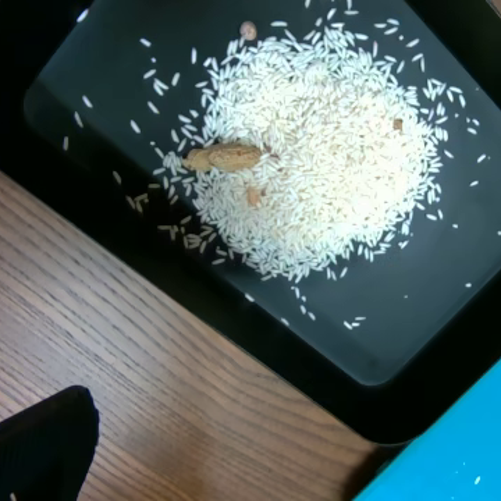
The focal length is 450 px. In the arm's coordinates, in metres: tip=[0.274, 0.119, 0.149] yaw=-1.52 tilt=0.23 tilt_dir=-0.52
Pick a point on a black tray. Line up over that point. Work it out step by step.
Black tray: pixel (386, 373)
Spot straight below the gripper: (276, 240)
Error right in the image ≈ 0.066 m
Error up in the image ≈ -0.085 m
Image right, in the arm's axes = (cos(yaw), sin(yaw)) = (cos(-1.52), sin(-1.52)) = (0.051, -0.999)
Image up, in the arm's axes = (-sin(yaw), cos(yaw)) = (0.999, 0.051)
Move = error right × image right + error up × image up = 0.066 × (0.051, -0.999) + (-0.085) × (0.999, 0.051) = (-0.082, -0.070) m
Goal = tip + move = (0.274, 0.119) + (-0.082, -0.070) = (0.192, 0.049) m
Distance to move = √((-0.082)² + (-0.070)²) = 0.108 m
Lined up to begin with (within 0.02 m)? 0.108 ≥ 0.02, so no
